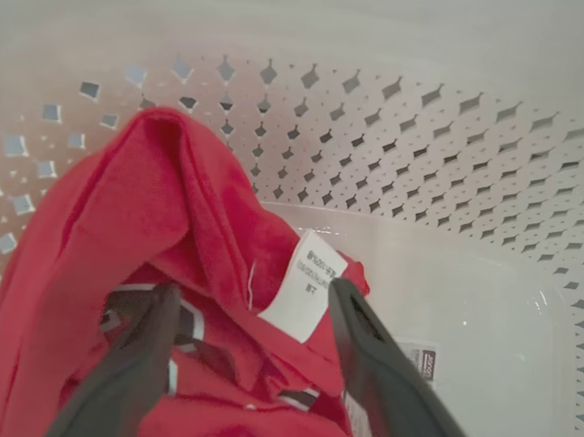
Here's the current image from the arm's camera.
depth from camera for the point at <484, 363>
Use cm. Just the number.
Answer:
20.9
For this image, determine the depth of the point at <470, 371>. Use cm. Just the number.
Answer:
20.9
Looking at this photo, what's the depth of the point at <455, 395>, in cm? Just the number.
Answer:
20.6
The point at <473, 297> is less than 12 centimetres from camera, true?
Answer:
No
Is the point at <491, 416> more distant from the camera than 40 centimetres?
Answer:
No
